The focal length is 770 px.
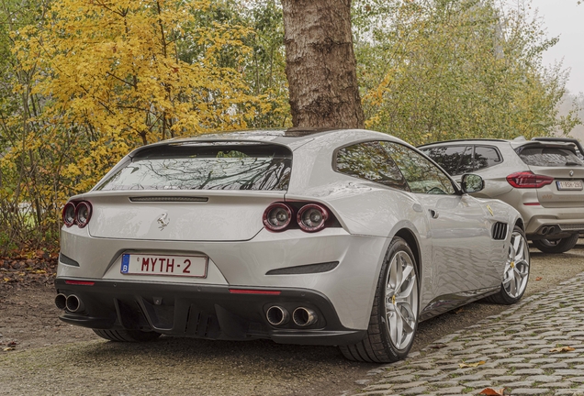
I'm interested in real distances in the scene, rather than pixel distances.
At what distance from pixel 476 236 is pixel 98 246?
125 inches

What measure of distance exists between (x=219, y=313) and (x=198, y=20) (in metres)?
10.6

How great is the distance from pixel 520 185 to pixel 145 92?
17.5 feet

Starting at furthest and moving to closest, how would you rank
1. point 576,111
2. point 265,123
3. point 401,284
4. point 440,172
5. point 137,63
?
point 576,111
point 265,123
point 137,63
point 440,172
point 401,284

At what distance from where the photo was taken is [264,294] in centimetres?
422

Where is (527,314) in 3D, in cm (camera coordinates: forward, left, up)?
(652, -199, -99)

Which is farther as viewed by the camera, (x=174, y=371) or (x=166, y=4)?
(x=166, y=4)

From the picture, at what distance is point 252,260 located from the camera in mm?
4234

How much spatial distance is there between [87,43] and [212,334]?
21.1 feet

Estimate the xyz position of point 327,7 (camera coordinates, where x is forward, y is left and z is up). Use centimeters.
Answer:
(866, -40, 214)

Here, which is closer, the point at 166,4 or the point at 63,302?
the point at 63,302

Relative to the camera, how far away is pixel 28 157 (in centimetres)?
1129

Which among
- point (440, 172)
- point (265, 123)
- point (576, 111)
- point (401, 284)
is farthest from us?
point (576, 111)

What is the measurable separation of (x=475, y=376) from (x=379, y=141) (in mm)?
1940

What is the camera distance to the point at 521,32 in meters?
32.2

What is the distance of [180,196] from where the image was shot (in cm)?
442

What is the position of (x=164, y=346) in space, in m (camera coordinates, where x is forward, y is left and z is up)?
(5.43, 0.90, -1.05)

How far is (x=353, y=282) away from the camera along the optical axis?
14.4 feet

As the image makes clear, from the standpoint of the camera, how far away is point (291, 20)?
8734 mm

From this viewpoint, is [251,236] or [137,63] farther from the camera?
[137,63]

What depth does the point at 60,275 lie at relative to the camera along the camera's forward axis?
4.79 metres

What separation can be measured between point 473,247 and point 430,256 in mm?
940

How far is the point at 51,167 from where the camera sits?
11258 millimetres
